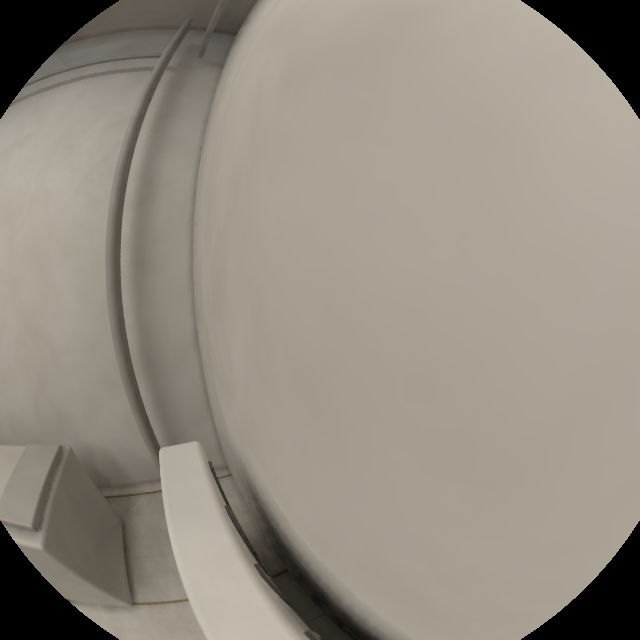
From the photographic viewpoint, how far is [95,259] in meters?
0.725

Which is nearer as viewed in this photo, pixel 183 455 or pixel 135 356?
pixel 183 455

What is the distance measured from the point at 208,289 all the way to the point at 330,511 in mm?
564

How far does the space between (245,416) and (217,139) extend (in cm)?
71.9

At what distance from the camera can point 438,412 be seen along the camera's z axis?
0.254ft

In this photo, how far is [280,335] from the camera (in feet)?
0.622

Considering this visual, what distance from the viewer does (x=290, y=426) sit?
0.656ft

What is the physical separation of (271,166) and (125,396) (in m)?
1.400

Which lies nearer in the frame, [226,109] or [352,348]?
[352,348]

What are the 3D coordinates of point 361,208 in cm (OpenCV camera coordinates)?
(2.0, -5.4, 9.9)

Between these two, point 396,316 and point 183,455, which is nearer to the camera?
point 396,316

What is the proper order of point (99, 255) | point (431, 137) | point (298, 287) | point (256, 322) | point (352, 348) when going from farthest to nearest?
point (99, 255), point (256, 322), point (298, 287), point (352, 348), point (431, 137)

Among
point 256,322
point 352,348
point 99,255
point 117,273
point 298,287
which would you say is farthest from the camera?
point 99,255

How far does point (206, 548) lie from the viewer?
219 millimetres

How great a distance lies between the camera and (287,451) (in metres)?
0.219

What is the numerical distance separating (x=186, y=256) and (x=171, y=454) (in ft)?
3.157

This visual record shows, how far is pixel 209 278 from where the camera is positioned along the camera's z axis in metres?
0.524

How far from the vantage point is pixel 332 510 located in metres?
0.157

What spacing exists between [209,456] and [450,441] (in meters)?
1.674

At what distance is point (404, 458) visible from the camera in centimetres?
9.2

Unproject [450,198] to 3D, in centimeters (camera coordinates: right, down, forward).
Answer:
(4.6, -4.3, 6.3)

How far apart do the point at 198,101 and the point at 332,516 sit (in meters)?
1.849

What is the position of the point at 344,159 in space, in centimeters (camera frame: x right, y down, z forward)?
(1.3, -8.7, 10.2)
